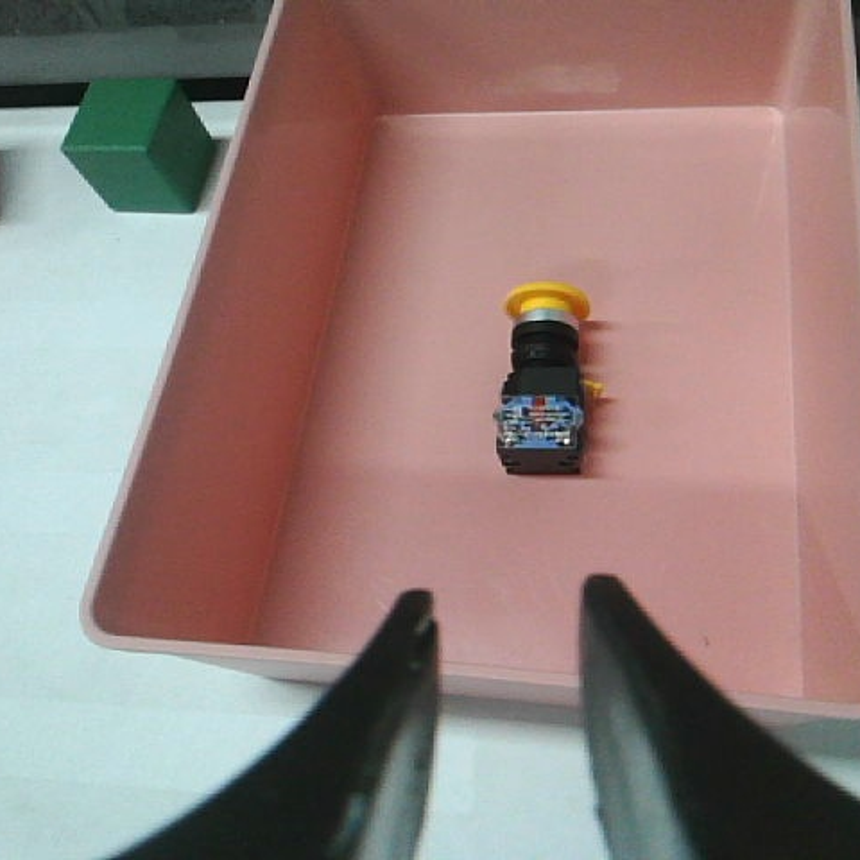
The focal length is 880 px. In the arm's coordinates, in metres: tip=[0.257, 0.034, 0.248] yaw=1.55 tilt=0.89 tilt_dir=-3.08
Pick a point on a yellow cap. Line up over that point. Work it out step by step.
Yellow cap: pixel (540, 294)
Spot straight below the gripper: (594, 821)
Error right in the image ≈ -0.009 m
Error up in the image ≈ 0.199 m
Image right, in the arm's axes = (cos(yaw), sin(yaw)) = (cos(1.55), sin(1.55)) = (0.021, 1.000)
Image up, in the arm's axes = (-sin(yaw), cos(yaw)) = (-1.000, 0.021)
Move = error right × image right + error up × image up = -0.009 × (0.021, 1.000) + 0.199 × (-1.000, 0.021) = (-0.199, -0.005) m
Goal = tip + move = (0.257, 0.034) + (-0.199, -0.005) = (0.058, 0.029) m
Distance to move = √((-0.199)² + (-0.005)²) = 0.199 m
Lined up to begin with (within 0.02 m)? 0.199 ≥ 0.02, so no
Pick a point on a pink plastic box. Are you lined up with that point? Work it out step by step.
Pink plastic box: pixel (438, 153)
Spot straight below the gripper: (594, 821)
Error right in the image ≈ -0.062 m
Error up in the image ≈ 0.320 m
Image right, in the arm's axes = (cos(yaw), sin(yaw)) = (cos(1.55), sin(1.55)) = (0.021, 1.000)
Image up, in the arm's axes = (-sin(yaw), cos(yaw)) = (-1.000, 0.021)
Move = error right × image right + error up × image up = -0.062 × (0.021, 1.000) + 0.320 × (-1.000, 0.021) = (-0.321, -0.055) m
Goal = tip + move = (0.257, 0.034) + (-0.321, -0.055) = (-0.064, -0.021) m
Distance to move = √((-0.321)² + (-0.055)²) = 0.326 m
Lined up (within 0.02 m)? 0.326 ≥ 0.02, so no
